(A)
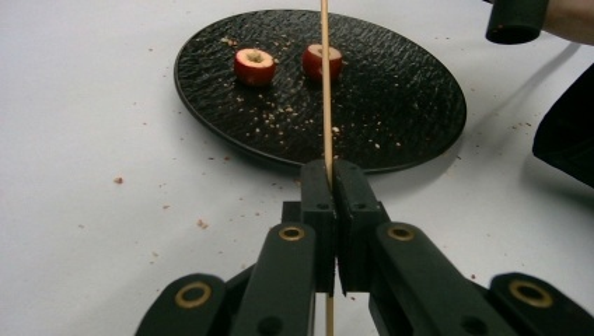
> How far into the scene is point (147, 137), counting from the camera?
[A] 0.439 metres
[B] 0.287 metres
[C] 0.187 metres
C
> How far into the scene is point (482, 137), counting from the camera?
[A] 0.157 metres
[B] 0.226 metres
B
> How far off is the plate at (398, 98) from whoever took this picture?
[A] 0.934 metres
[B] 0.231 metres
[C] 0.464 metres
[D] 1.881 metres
B
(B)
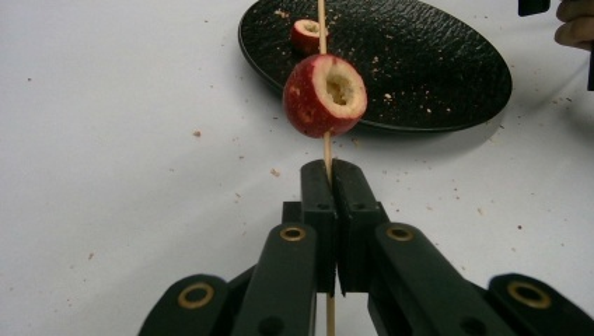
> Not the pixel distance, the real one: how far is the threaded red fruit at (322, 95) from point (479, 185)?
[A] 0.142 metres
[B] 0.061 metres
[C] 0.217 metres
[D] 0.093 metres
A
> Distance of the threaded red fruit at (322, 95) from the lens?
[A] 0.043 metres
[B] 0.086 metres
B
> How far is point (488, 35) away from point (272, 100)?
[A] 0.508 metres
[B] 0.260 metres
B
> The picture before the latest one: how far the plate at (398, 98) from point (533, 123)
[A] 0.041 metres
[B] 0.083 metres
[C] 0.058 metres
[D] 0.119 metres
D
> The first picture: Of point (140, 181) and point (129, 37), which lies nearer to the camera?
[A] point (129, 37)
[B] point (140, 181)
B
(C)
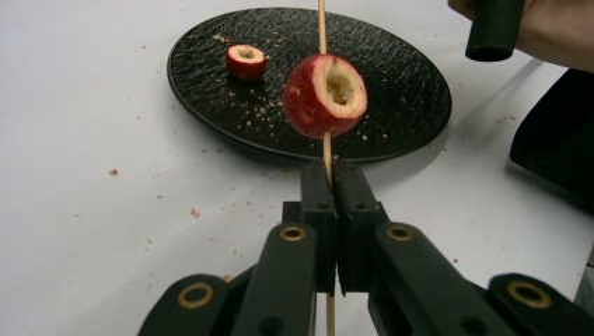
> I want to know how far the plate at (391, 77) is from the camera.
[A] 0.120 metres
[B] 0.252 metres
B
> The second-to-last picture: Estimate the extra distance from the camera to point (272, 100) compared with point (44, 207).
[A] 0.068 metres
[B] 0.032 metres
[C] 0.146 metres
A
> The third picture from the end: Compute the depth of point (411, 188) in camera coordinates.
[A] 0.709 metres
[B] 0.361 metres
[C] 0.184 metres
C
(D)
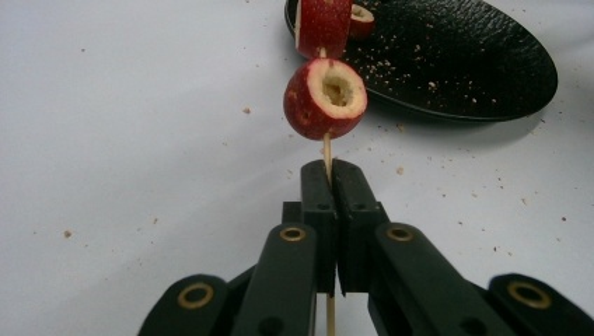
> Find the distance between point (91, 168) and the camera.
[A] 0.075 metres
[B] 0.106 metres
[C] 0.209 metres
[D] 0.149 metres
D
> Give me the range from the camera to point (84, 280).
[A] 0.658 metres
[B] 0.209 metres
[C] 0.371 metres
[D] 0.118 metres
D
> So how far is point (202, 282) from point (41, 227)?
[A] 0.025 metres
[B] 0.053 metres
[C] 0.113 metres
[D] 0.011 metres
C
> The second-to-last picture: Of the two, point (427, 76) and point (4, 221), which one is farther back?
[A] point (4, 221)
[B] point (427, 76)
B
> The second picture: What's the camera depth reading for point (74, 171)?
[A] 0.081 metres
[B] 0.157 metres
B
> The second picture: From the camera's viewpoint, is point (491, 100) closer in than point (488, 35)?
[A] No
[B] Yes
B
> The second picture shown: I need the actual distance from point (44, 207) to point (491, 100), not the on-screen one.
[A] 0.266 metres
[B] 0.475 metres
A
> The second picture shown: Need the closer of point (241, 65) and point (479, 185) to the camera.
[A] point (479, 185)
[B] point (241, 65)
A
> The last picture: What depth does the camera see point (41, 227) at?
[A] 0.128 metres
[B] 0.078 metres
A
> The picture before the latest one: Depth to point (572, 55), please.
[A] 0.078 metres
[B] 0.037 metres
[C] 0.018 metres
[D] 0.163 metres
D
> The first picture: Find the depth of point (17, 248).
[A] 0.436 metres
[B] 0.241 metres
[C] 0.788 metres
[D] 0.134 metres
D
